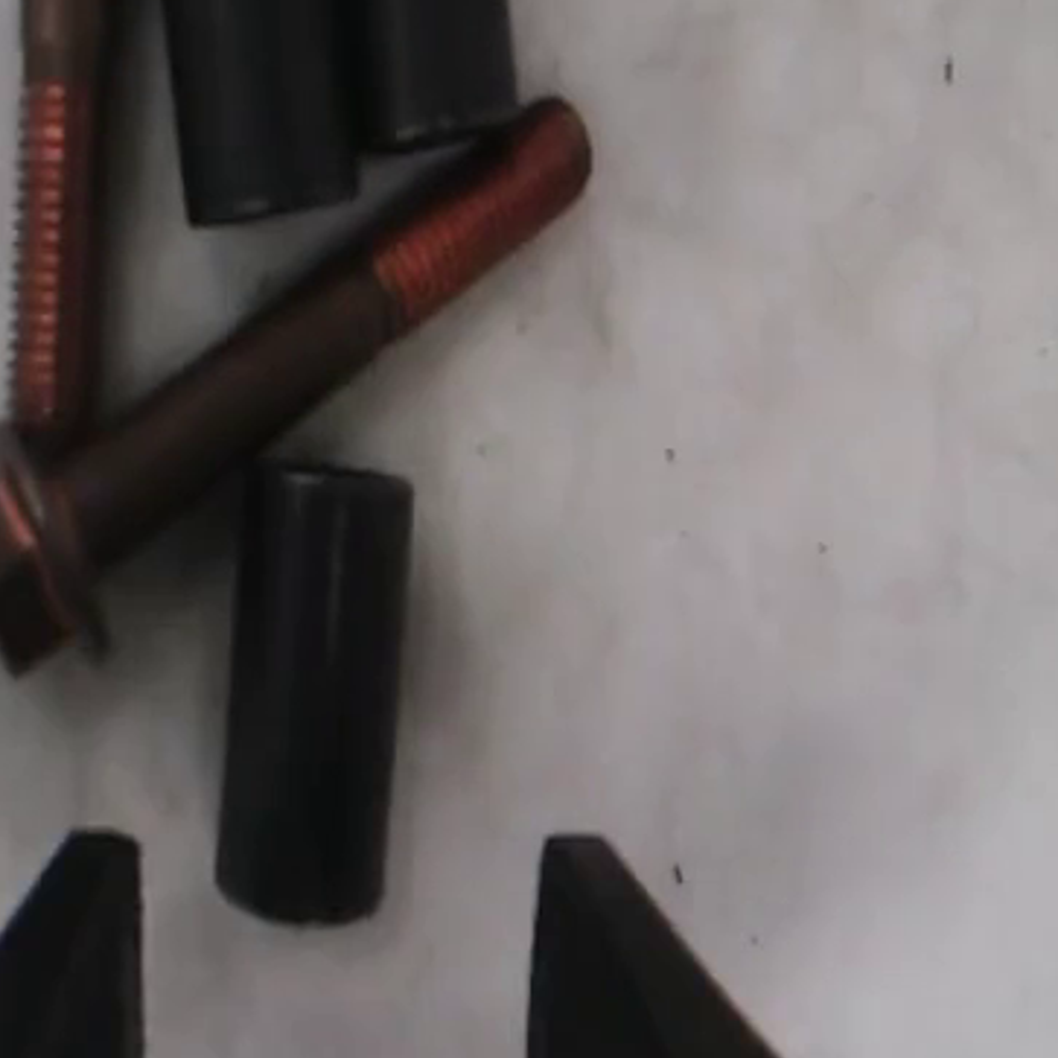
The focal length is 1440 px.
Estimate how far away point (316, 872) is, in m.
0.128
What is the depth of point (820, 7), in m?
0.137
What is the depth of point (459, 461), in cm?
13.9
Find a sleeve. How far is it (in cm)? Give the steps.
Position in the image: (316, 680)
Edge pixels: (297, 925), (330, 465)
Size in pixels = √((330 − 297)² + (925 − 465)²) = 461 px
True size ≈ 4.1 cm
Distance from the camera = focal length × true size / size in pixels = 1440 × 4.1 / 461 = 12.8 cm
